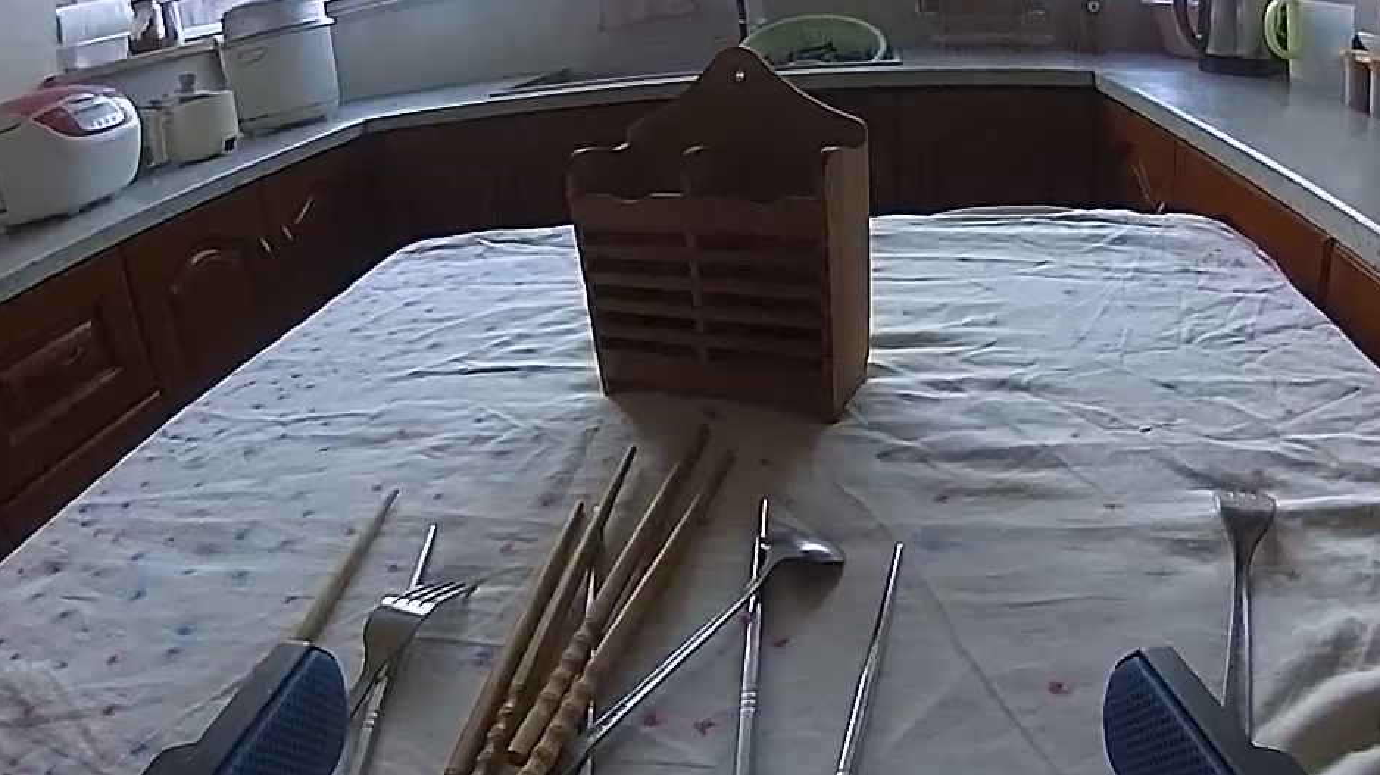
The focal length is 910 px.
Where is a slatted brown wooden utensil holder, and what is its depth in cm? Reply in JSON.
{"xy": [723, 222], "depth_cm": 44.8}
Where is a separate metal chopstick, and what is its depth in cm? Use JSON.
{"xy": [862, 700], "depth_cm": 28.4}
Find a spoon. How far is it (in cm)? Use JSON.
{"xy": [789, 547], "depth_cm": 35.6}
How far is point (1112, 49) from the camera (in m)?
1.770
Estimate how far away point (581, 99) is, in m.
1.632
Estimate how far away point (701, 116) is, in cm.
49.7
